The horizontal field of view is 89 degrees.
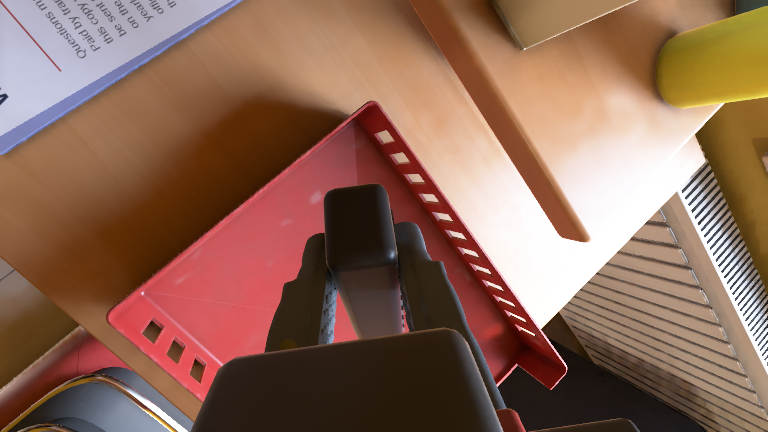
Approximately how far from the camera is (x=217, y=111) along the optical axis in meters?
0.34

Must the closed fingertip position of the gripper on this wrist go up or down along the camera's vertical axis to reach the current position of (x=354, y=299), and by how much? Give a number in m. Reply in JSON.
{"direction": "down", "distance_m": 0.019}

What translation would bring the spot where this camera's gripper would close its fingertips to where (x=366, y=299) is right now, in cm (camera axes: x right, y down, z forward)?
(0.2, 1.9, -1.8)

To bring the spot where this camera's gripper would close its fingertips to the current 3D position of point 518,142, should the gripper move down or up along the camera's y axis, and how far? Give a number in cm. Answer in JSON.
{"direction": "up", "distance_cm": 4.8}

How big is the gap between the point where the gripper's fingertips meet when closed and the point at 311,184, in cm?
21.2

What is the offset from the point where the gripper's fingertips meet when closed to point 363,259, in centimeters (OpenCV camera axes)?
(0.2, 0.1, -4.1)

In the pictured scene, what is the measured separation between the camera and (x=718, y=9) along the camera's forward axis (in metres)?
0.22

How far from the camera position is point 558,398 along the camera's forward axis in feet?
3.62

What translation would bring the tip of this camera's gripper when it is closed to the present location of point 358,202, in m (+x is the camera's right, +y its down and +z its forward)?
(-0.001, -0.017, -0.030)

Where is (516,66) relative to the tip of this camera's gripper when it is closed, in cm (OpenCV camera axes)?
(6.9, -8.1, 1.2)

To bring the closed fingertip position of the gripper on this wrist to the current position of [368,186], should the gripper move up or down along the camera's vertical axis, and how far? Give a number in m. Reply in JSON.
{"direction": "up", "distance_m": 0.023}

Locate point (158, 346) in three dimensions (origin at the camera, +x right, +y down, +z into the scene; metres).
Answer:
(-0.172, 0.099, 0.299)

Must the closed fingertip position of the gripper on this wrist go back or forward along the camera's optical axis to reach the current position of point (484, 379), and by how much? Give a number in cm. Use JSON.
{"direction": "back", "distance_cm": 8.7}

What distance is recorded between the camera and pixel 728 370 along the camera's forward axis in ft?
2.62

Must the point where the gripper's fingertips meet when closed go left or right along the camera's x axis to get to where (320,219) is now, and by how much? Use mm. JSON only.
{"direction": "left", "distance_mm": 52}

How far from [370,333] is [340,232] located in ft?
0.24

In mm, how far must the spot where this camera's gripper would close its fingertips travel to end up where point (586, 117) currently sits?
128

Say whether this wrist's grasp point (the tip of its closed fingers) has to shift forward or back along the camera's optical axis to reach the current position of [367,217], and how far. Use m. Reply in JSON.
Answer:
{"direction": "back", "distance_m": 0.034}
